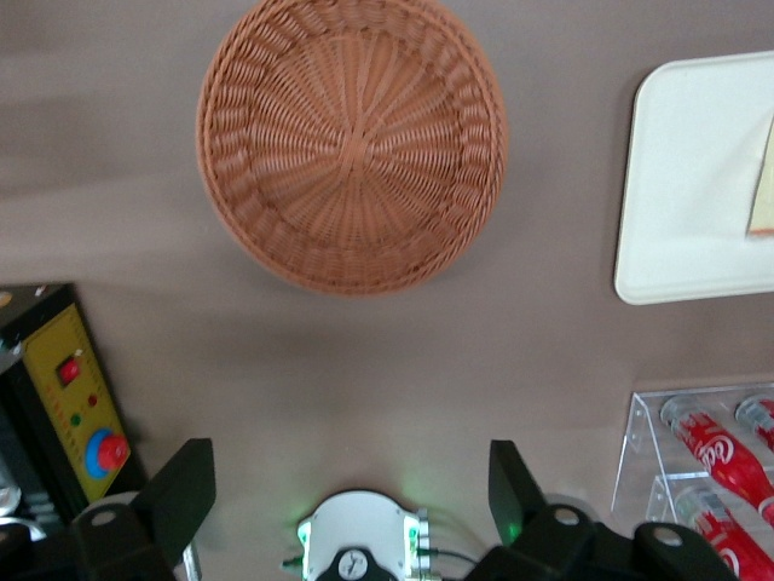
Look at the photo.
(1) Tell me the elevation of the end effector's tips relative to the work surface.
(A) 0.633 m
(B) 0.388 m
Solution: B
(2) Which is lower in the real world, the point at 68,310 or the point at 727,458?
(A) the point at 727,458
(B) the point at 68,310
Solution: B
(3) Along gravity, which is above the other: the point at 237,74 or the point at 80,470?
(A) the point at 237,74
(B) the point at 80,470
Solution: B
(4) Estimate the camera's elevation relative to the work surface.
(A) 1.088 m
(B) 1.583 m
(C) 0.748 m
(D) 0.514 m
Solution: D
